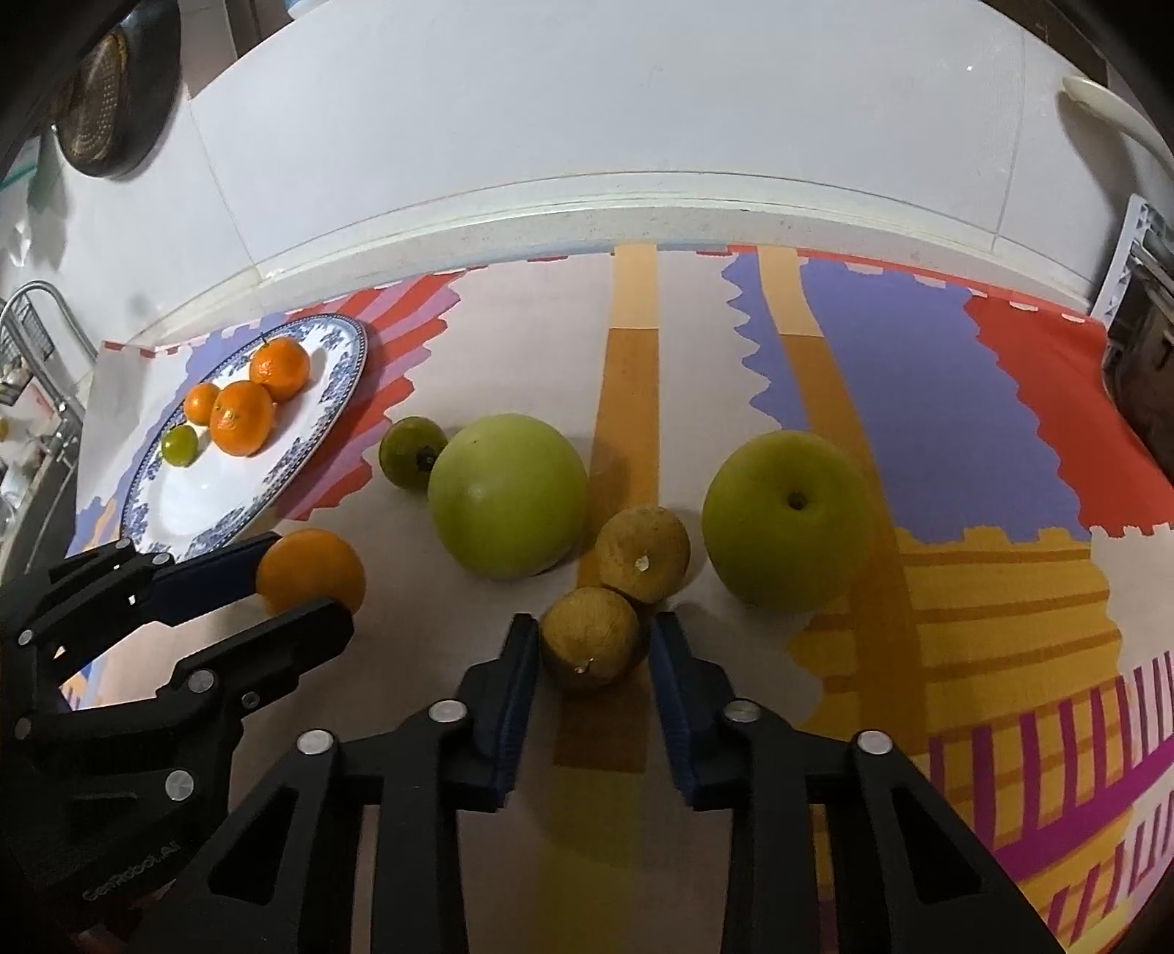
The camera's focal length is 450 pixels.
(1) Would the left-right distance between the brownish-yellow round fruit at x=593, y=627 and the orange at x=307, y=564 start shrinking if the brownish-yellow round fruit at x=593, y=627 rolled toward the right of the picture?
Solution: No
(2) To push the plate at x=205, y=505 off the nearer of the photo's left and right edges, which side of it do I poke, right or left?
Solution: Right
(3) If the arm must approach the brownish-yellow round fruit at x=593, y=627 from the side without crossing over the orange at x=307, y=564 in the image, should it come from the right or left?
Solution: Right
